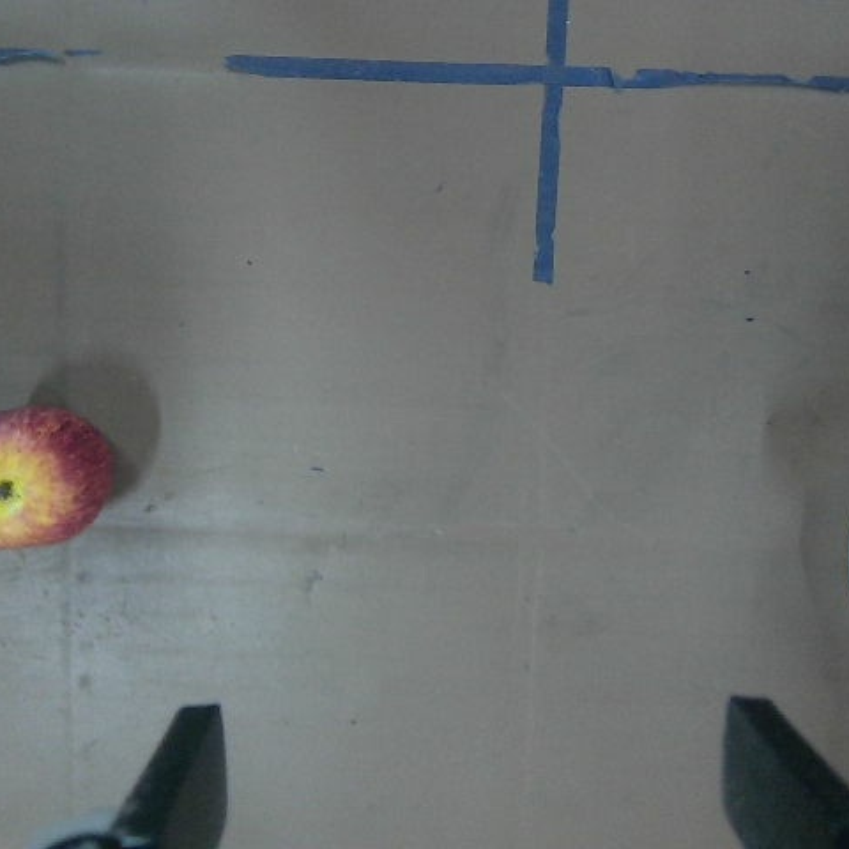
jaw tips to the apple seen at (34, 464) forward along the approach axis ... 22.0 cm.
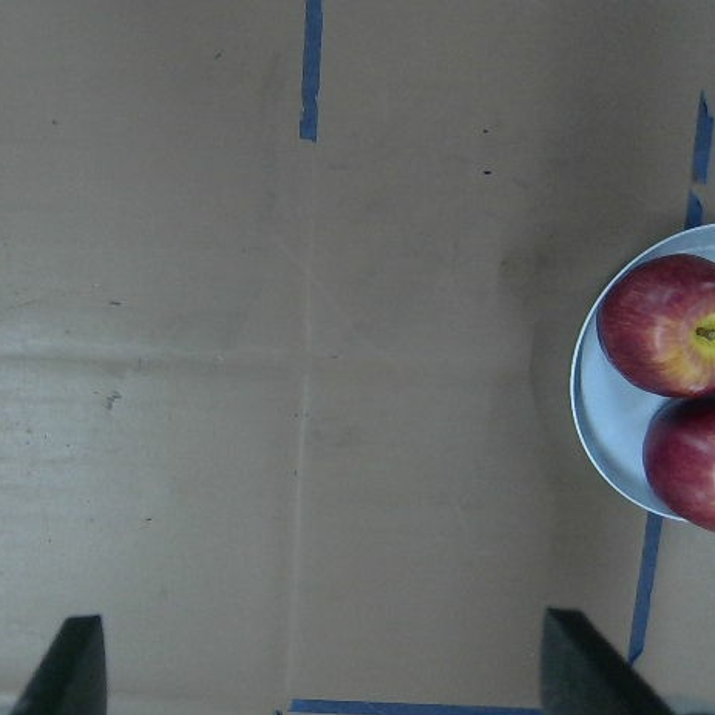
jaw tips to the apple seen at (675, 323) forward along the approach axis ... 22.0 cm.
